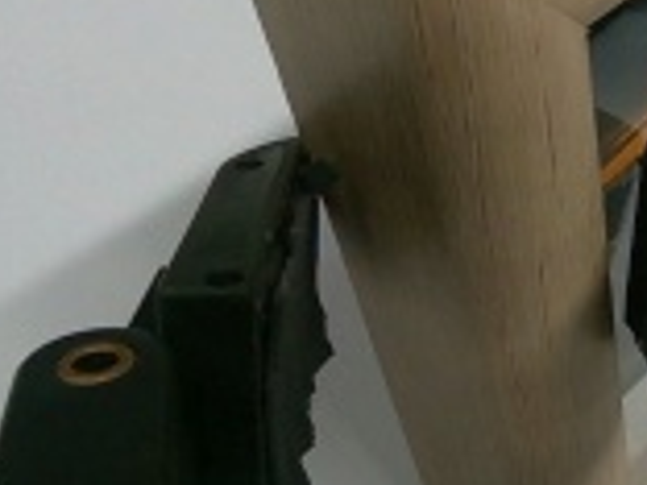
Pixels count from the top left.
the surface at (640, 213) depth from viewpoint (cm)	9.1
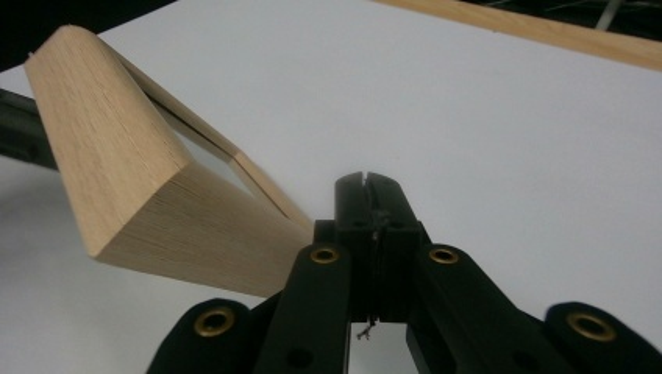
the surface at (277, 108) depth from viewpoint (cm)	29.2
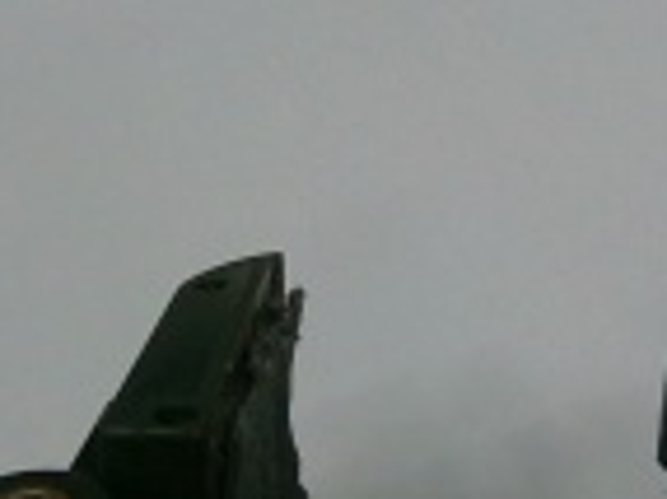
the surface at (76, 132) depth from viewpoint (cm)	22.7
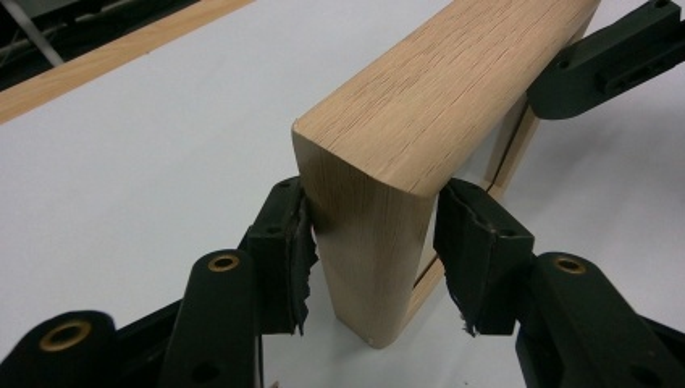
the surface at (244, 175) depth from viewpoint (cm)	22.7
